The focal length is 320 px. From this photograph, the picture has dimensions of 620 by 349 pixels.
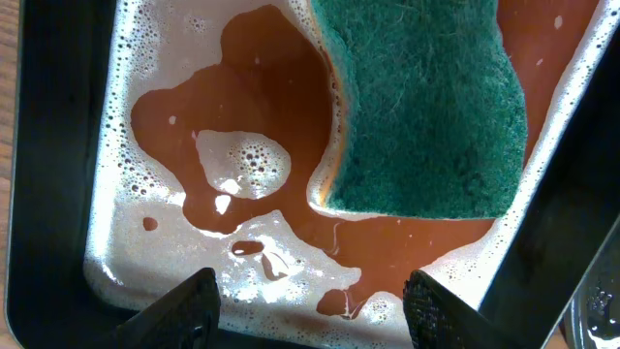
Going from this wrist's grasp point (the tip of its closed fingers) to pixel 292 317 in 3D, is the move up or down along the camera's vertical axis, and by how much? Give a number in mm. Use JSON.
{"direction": "down", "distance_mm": 32}

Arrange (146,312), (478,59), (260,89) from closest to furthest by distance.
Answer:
(146,312)
(478,59)
(260,89)

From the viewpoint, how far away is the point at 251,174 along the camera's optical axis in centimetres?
12.4

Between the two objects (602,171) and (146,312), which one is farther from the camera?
(602,171)

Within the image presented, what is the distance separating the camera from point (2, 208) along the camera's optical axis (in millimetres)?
134

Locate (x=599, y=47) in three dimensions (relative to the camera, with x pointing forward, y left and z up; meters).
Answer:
(0.118, -0.108, 0.048)

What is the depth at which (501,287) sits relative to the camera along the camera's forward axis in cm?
14.2

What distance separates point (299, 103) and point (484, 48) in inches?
2.47

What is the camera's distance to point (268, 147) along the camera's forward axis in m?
0.122

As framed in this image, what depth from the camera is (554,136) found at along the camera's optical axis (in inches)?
5.02

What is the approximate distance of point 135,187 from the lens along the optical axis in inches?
4.89

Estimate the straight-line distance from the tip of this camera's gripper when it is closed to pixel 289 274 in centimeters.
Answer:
4.5

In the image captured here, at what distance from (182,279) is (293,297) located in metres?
0.049

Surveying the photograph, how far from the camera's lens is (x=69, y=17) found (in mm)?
93

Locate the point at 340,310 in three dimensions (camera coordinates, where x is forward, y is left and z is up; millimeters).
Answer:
(144, -13, -62)

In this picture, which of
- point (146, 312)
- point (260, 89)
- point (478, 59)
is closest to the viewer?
point (146, 312)

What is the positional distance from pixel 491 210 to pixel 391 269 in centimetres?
5.1

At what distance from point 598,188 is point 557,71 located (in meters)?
0.047

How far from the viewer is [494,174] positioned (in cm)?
10.4

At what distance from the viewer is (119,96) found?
114mm

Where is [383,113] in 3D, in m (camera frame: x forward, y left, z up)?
(0.098, -0.022, 0.019)

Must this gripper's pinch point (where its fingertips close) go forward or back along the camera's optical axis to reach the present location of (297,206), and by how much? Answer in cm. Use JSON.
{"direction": "forward", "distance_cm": 3.4}

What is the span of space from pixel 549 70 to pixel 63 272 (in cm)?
20.5

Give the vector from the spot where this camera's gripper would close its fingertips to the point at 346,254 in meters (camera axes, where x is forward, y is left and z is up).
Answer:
(0.041, -0.015, -0.001)

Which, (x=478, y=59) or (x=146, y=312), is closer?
(x=146, y=312)

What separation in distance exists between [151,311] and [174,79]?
0.082 meters
